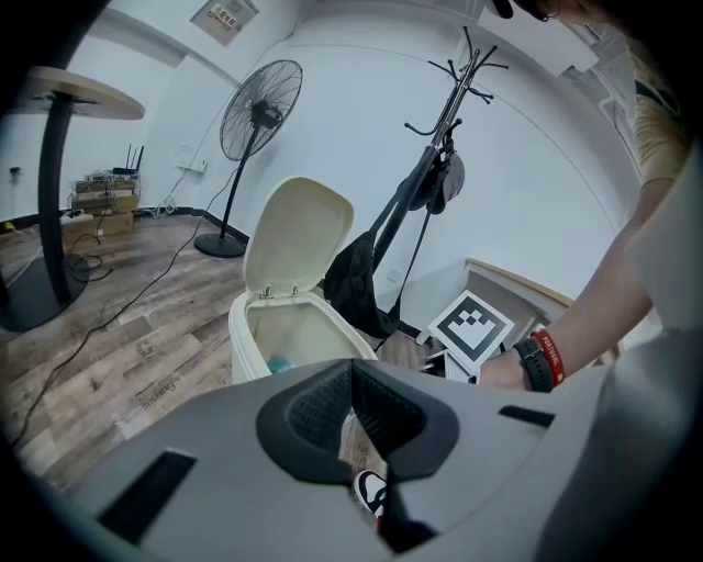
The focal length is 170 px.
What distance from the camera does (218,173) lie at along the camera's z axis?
1.416m

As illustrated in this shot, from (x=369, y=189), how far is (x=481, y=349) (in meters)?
1.277

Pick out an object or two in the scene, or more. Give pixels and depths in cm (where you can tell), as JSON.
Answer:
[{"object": "bin", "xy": [254, 328], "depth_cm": 35.0}, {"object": "standing fan", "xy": [258, 115]}]

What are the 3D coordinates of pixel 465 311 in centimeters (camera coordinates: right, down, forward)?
(13.0, 4.0, 16.9)

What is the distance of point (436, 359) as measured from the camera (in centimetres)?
15.8

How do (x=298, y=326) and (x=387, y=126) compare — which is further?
(x=387, y=126)

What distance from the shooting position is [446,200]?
1.952 ft

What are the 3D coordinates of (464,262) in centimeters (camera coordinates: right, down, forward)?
(87.1, -10.4, 115.6)

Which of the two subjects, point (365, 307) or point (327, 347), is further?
point (365, 307)

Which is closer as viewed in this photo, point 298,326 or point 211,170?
point 298,326

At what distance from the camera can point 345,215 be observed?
343mm

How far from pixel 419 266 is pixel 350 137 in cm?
116.1

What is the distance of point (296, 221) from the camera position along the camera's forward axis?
289 mm

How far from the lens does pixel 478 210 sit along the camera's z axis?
104.6cm

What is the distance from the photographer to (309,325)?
434mm

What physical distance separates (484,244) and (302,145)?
5.592ft

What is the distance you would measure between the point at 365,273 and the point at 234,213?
5.688ft

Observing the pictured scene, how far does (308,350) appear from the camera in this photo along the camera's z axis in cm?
45.8
